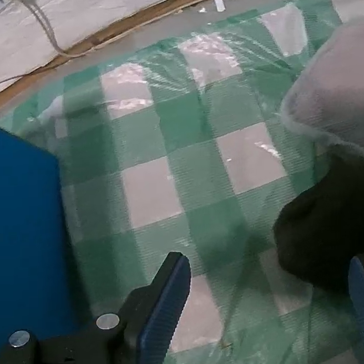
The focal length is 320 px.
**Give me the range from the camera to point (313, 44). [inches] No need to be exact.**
7 in

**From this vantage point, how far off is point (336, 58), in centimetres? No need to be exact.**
16 cm

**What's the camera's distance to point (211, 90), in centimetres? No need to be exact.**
19 cm

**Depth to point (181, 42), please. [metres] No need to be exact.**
0.19 m

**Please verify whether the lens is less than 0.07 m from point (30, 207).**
No

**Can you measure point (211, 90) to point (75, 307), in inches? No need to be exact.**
6 in

